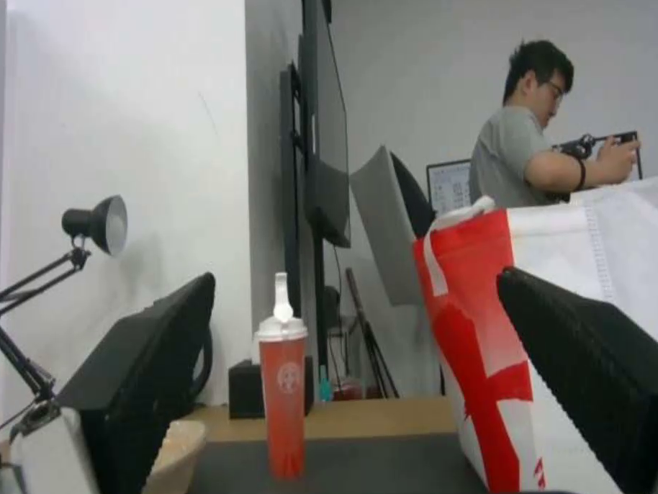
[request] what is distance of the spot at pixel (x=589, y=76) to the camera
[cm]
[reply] About 287.1 centimetres from the camera.
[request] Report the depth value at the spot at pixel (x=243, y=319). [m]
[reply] Roughly 1.012 metres from the viewpoint.
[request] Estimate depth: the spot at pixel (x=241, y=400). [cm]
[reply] It's 87.2 centimetres away.
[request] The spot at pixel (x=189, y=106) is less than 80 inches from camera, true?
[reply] yes
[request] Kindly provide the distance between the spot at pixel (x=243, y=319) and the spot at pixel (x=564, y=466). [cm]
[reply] Approximately 82.7 centimetres.
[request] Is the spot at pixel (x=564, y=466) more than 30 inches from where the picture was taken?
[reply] no
